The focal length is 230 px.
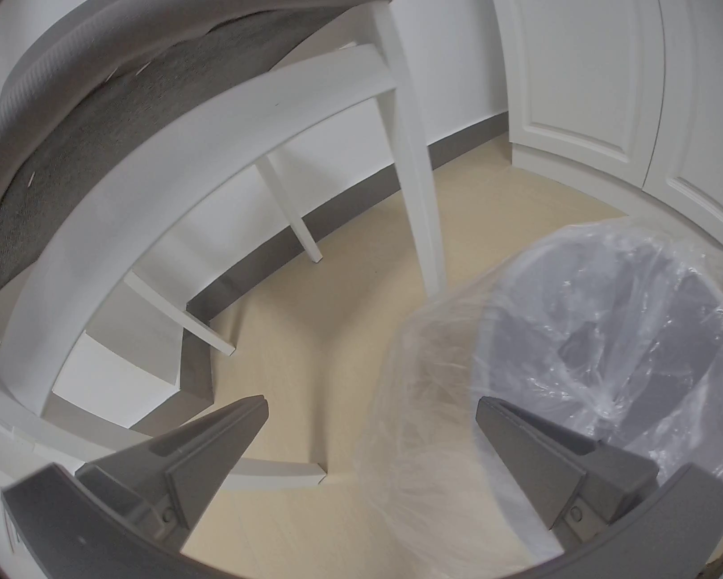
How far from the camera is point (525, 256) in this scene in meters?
0.14

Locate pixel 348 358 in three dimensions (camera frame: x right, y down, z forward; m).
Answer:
(-0.023, 0.126, 0.416)

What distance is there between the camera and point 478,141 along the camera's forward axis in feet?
2.44

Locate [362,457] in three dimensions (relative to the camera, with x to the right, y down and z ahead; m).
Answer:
(0.000, 0.251, 0.300)

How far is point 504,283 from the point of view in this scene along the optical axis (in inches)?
5.32

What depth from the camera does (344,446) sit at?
31.9 cm

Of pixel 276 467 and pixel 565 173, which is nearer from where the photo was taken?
pixel 276 467

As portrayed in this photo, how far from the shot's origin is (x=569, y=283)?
0.488 feet

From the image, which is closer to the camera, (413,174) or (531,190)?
(413,174)

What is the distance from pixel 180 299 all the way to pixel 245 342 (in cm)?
25.2

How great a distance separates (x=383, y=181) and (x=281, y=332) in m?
0.53

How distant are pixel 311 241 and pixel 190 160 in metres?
0.50

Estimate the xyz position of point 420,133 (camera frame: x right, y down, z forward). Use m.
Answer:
(0.052, -0.138, 0.176)

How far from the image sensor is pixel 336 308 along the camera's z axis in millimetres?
499

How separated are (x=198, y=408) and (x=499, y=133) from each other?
137.9 centimetres

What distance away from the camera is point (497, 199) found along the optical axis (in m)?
0.54

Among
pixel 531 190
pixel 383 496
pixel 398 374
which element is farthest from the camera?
pixel 531 190

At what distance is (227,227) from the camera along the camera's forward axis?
532 millimetres

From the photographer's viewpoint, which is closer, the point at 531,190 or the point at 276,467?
the point at 276,467

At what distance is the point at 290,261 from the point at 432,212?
51.7 cm

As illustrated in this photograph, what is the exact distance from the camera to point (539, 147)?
469 millimetres

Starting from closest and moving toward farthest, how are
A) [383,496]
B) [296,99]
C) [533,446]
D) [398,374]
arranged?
[533,446] → [296,99] → [383,496] → [398,374]

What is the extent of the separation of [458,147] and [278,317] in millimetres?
826
